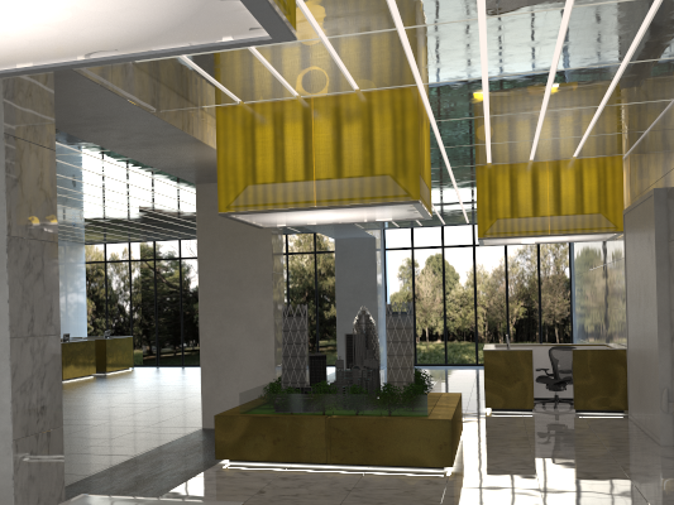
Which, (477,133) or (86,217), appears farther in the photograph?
(86,217)

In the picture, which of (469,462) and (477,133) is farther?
(477,133)

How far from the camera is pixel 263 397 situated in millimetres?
18369

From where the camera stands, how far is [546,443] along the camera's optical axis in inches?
854

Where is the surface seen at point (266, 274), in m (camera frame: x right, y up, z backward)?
(-1.47, -0.46, -23.75)

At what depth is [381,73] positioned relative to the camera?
16.5 meters

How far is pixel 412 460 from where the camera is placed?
58.0 ft

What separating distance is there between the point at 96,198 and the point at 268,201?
46.6 ft

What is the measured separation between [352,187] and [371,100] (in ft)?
4.44

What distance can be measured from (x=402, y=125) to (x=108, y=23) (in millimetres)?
12007

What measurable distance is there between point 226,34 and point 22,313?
16.6ft

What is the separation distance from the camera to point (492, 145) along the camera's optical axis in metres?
24.9

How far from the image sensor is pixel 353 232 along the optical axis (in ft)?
140

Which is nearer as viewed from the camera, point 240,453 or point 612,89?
point 240,453

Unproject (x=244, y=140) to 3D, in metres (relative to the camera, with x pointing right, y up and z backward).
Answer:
(-1.45, 1.81, -17.90)

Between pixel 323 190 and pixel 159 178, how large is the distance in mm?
10142

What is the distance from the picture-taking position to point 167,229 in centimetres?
4359

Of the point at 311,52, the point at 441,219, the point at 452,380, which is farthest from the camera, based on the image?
the point at 441,219

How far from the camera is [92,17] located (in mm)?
5650

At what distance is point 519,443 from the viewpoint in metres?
21.6

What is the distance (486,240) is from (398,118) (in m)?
11.9

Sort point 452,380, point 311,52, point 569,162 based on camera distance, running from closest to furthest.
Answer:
point 311,52 → point 569,162 → point 452,380

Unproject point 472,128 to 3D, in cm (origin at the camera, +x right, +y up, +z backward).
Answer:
(238, 231, -2221)
